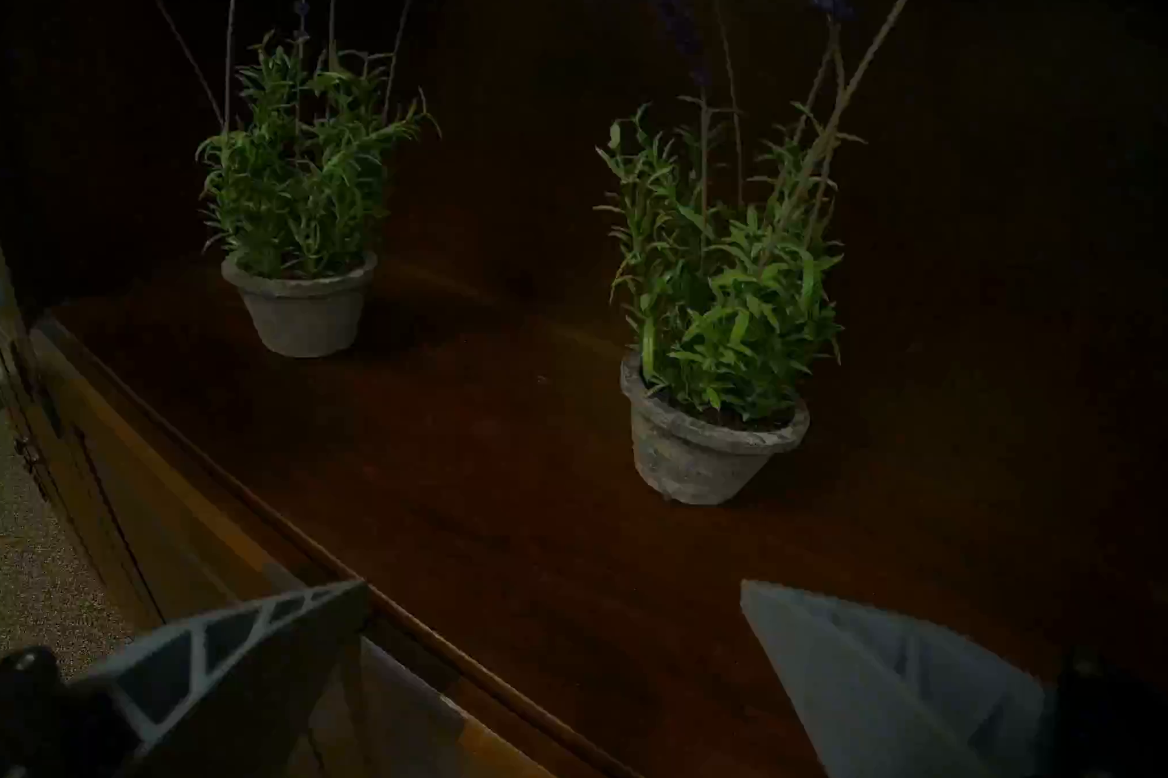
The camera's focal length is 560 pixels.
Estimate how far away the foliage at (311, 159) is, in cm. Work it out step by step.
Physical size ≈ 9.5 cm
Edge pixels: (241, 127), (384, 194)
Apparent size = √((384 - 241)² + (194 - 127)²) = 158 px
Distance from the camera = focal length × physical size / apparent size = 560 × 9.5 / 158 = 33.7 cm
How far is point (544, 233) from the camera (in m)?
0.437
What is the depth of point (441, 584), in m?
0.241
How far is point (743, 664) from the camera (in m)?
0.226
